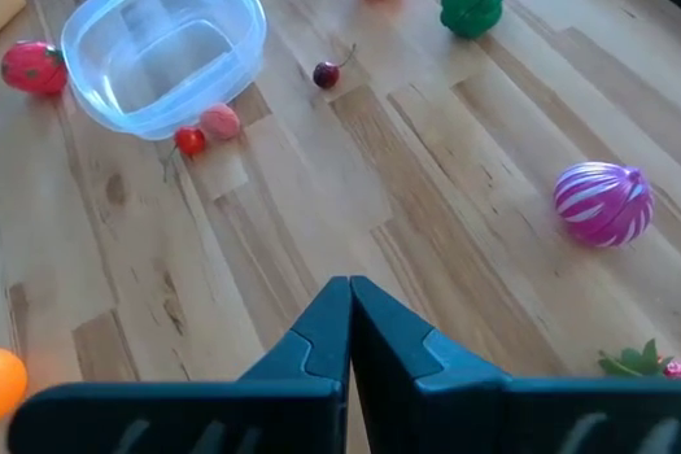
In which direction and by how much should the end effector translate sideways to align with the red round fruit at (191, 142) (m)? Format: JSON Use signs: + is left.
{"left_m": 0.113}
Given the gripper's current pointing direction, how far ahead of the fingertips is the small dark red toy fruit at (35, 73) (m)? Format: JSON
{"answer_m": 0.336}
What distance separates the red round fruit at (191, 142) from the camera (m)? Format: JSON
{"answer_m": 0.363}
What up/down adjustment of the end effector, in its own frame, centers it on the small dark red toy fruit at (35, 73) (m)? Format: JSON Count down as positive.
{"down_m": -0.049}
